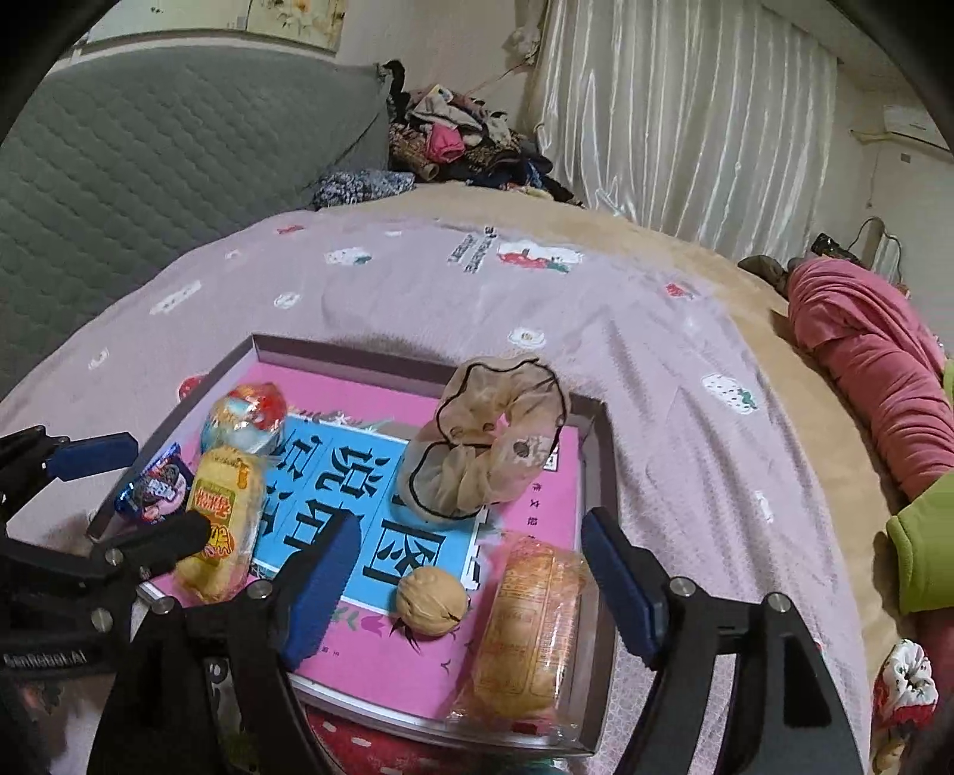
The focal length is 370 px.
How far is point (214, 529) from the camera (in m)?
0.145
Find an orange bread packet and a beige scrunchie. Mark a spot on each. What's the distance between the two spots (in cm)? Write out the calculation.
Orange bread packet: at (530, 632), depth ≈ 13.7 cm
Beige scrunchie: at (489, 448), depth ≈ 19.8 cm
Offset in the image plane ≈ 7.7 cm
Depth offset = 19.8 − 13.7 = 6.1 cm
Distance = √(offset in the image plane² + depth offset²) = √(7.7² + 6.1²) = 9.8 cm
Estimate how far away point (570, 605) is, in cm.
14.7
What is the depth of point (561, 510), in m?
0.218
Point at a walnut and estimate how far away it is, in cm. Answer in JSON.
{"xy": [430, 600], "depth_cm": 14.7}
